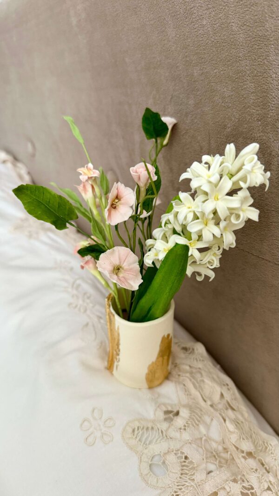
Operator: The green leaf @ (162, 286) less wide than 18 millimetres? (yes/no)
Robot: No.
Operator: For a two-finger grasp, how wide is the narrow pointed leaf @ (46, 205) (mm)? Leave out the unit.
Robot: 33
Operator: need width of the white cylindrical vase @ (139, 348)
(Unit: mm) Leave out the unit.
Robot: 81
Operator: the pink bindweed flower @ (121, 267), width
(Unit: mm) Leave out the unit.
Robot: 47
